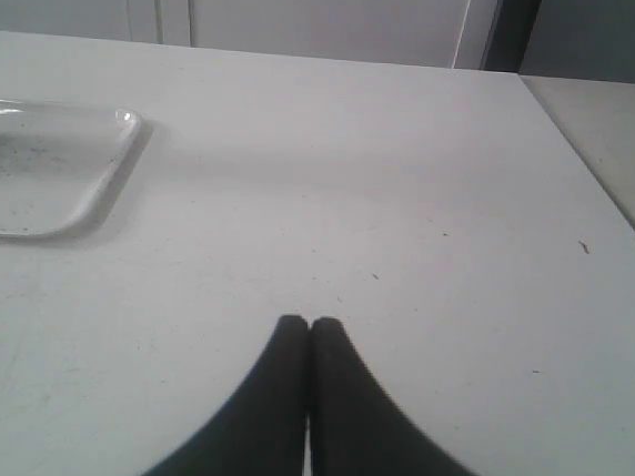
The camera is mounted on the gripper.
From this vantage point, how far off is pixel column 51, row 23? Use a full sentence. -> The range from the camera to pixel column 51, row 23 is 1146 mm.
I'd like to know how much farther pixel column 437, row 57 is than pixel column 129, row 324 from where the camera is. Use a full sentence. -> Along the optical axis, pixel column 437, row 57 is offset behind pixel column 129, row 324 by 843 mm.
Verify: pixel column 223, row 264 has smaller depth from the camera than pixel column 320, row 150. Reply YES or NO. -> YES
